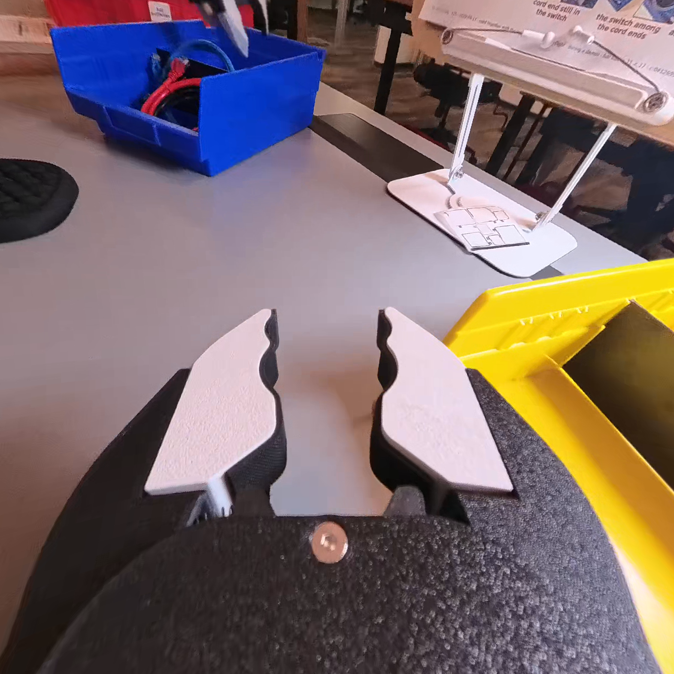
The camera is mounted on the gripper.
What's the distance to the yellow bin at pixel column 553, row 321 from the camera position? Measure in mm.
190
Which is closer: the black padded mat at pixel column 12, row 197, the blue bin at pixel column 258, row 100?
black padded mat
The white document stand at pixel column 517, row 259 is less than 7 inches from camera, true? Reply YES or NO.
NO
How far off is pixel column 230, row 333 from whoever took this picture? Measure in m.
0.108
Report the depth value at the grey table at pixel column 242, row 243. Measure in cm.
30.3
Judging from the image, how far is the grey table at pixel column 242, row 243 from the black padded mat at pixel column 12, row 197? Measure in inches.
8.1
